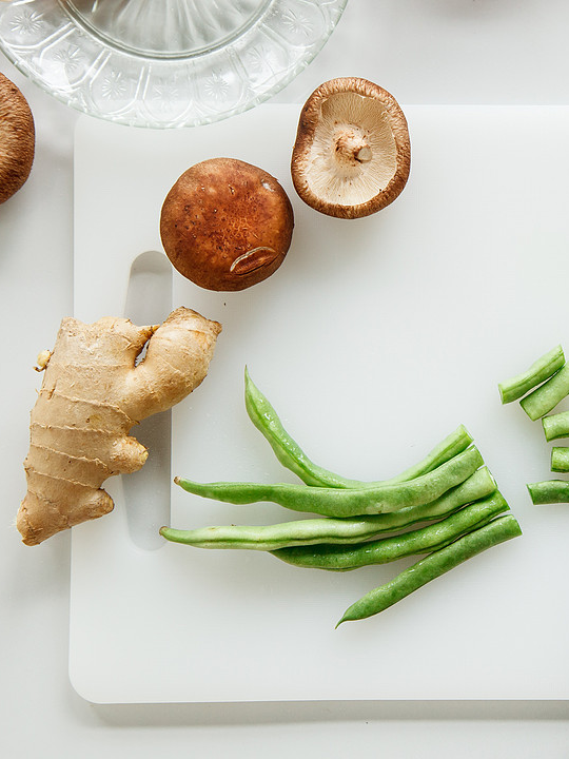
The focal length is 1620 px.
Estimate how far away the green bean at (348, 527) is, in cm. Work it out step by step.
Opposite edges: (167, 539), (493, 478)
True span ≈ 13.3 cm
Span in the image = √((493 − 167)² + (539 − 478)²) = 332 px
Distance from the camera = focal length × true span ÷ span in the image = 1620 × 13.3 ÷ 332 = 64.9 cm
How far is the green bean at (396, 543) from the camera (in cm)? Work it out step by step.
Opposite edges: (291, 564), (509, 505)
True span ≈ 9.1 cm
Span in the image = √((509 − 291)² + (564 − 505)²) = 226 px
Distance from the camera = focal length × true span ÷ span in the image = 1620 × 9.1 ÷ 226 = 65.2 cm
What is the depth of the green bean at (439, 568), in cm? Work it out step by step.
Opposite edges: (335, 624), (518, 522)
True span ≈ 8.4 cm
Span in the image = √((518 − 335)² + (624 − 522)²) = 210 px
Distance from the camera = focal length × true span ÷ span in the image = 1620 × 8.4 ÷ 210 = 64.8 cm
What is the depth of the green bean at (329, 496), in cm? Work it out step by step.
Opposite edges: (189, 492), (483, 459)
True span ≈ 11.8 cm
Span in the image = √((483 − 189)² + (492 − 459)²) = 296 px
Distance from the camera = focal length × true span ÷ span in the image = 1620 × 11.8 ÷ 296 = 64.6 cm
